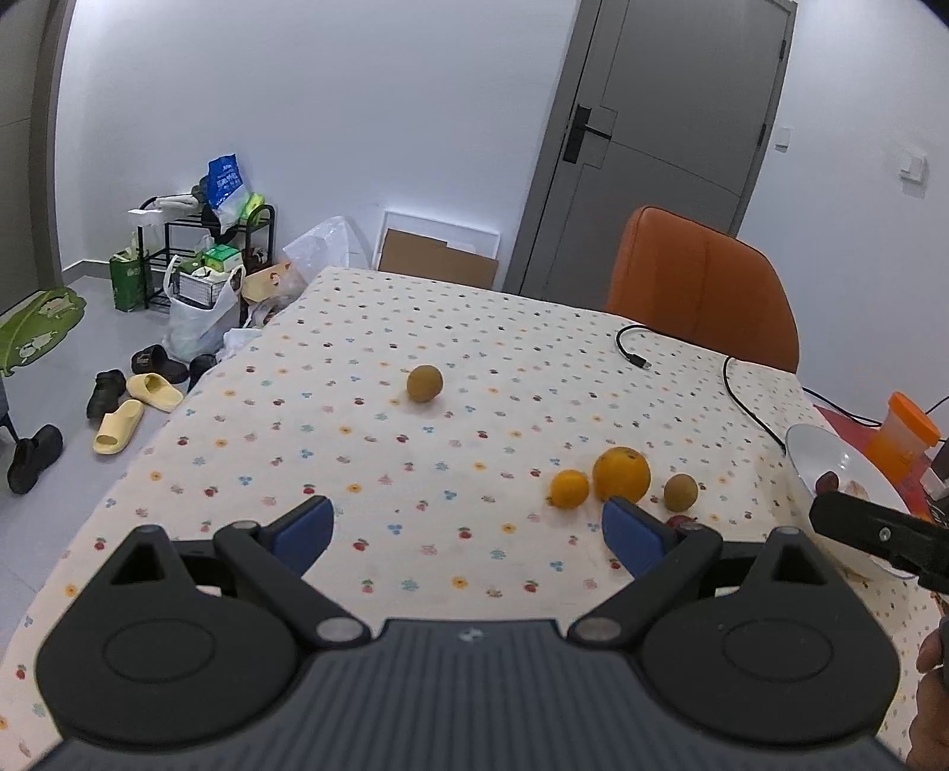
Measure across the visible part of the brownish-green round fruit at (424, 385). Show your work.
Actual span ≈ 2.7 cm
Edges: (424, 365), (424, 402)
Apparent span = 402 − 365 = 37 px
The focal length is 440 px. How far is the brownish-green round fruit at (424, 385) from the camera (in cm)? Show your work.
Distance = focal length × actual span / apparent span = 440 × 2.7 / 37 = 32.1 cm
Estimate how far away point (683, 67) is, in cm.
118.5
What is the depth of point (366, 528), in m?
0.219
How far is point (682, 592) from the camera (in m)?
0.069
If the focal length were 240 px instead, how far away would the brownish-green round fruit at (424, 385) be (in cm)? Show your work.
Distance = focal length × actual span / apparent span = 240 × 2.7 / 37 = 17.5 cm
